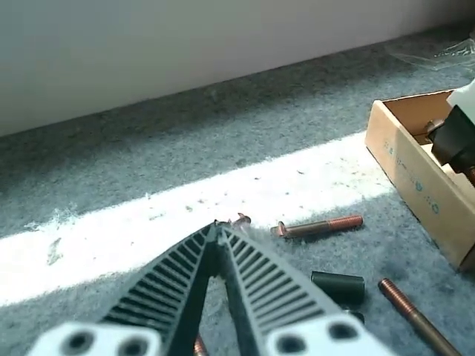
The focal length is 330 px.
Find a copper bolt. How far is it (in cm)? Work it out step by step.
Pixel: (338, 224)
Edges: (271, 230), (362, 223)
Size in pixels = √((362 - 271)² + (230 - 223)²) = 91 px
Actual size ≈ 7.5 cm
Distance from the camera = focal length × actual size / size in pixels = 330 × 7.5 / 91 = 27.2 cm
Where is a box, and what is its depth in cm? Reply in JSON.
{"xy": [439, 196], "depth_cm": 23.5}
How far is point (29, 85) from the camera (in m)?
0.40
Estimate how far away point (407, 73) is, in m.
0.44
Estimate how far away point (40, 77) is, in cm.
39.6
